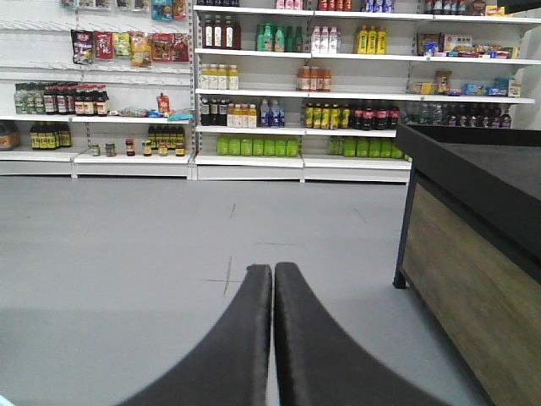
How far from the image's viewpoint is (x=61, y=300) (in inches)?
69.69

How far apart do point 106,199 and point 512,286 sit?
2572mm

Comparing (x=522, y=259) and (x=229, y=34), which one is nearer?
(x=522, y=259)

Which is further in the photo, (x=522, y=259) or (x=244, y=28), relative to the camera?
(x=244, y=28)

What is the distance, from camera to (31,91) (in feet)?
10.951

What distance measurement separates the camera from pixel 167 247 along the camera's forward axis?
2.269 meters

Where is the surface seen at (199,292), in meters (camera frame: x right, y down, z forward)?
(-0.311, 0.458, 1.859)

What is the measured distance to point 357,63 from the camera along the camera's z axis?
11.573 ft

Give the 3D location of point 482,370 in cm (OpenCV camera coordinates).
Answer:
(62.4, 53.2, 123.0)

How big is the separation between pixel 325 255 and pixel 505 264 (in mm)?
1176

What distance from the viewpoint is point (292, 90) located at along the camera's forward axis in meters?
3.581

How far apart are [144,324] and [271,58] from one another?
2.535m

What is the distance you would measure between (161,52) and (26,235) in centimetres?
183.5

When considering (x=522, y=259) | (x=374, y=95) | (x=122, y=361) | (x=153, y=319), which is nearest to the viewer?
(x=522, y=259)

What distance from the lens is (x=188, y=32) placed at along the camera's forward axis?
11.308ft

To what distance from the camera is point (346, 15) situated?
3.213 m

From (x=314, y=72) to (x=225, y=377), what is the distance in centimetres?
347.1

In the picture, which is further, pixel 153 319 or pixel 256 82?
pixel 256 82

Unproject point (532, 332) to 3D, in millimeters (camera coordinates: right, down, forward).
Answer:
(635, 346, 1008)

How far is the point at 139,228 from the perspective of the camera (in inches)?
97.78

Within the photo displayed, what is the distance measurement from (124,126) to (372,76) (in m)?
2.164

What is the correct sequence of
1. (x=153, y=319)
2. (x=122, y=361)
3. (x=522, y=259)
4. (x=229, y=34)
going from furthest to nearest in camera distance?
(x=229, y=34), (x=153, y=319), (x=122, y=361), (x=522, y=259)

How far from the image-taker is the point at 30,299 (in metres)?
1.770
